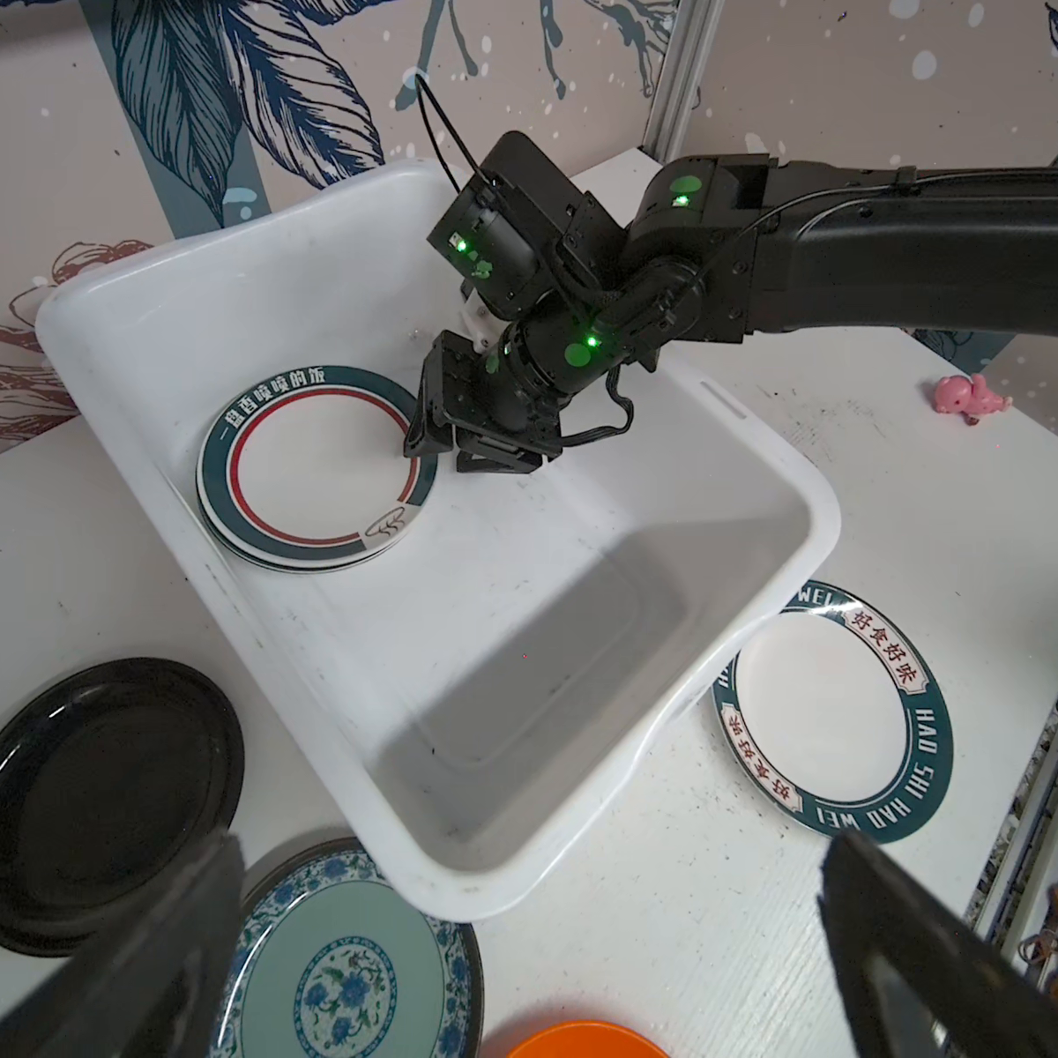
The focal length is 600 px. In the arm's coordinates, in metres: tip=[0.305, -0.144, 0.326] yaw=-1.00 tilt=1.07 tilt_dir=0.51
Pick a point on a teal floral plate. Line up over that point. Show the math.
Teal floral plate: pixel (354, 979)
Going straight down, the gripper lands at: (480, 915)
Error right in the picture ≈ -0.062 m
Error up in the picture ≈ -0.023 m
Picture right, in the arm's axes = (cos(yaw), sin(yaw)) = (cos(-1.00), sin(-1.00)) = (0.540, -0.841)
Picture up, in the arm's axes = (-sin(yaw), cos(yaw)) = (0.841, 0.540)
Move = error right * picture right + error up * picture up = -0.062 * (0.540, -0.841) + (-0.023) * (0.841, 0.540) = (-0.053, 0.040) m
New position = tip + move = (0.305, -0.144) + (-0.053, 0.040) = (0.252, -0.104) m
Distance to move = sqrt((-0.053)^2 + 0.040^2) = 0.066 m
Lined up to begin with (within 0.02 m)? 0.066 >= 0.02, so no
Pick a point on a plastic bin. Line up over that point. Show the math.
Plastic bin: pixel (473, 674)
Going straight down, the gripper lands at: (480, 915)
Error right in the picture ≈ -0.004 m
Error up in the picture ≈ 0.142 m
Picture right, in the arm's axes = (cos(yaw), sin(yaw)) = (cos(-1.00), sin(-1.00)) = (0.540, -0.841)
Picture up, in the arm's axes = (-sin(yaw), cos(yaw)) = (0.841, 0.540)
Move = error right * picture right + error up * picture up = -0.004 * (0.540, -0.841) + 0.142 * (0.841, 0.540) = (0.117, 0.080) m
New position = tip + move = (0.305, -0.144) + (0.117, 0.080) = (0.422, -0.064) m
Distance to move = sqrt(0.117^2 + 0.080^2) = 0.142 m
Lined up to begin with (within 0.02 m)? 0.142 >= 0.02, so no
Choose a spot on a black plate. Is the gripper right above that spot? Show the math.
Black plate: pixel (108, 777)
Going straight down, the gripper lands at: (480, 915)
Error right in the picture ≈ -0.223 m
Error up in the picture ≈ 0.072 m
Picture right, in the arm's axes = (cos(yaw), sin(yaw)) = (cos(-1.00), sin(-1.00)) = (0.540, -0.841)
Picture up, in the arm's axes = (-sin(yaw), cos(yaw)) = (0.841, 0.540)
Move = error right * picture right + error up * picture up = -0.223 * (0.540, -0.841) + 0.072 * (0.841, 0.540) = (-0.060, 0.226) m
New position = tip + move = (0.305, -0.144) + (-0.060, 0.226) = (0.245, 0.082) m
Distance to move = sqrt((-0.060)^2 + 0.226^2) = 0.234 m
Lined up (within 0.02 m)? 0.234 >= 0.02, so no
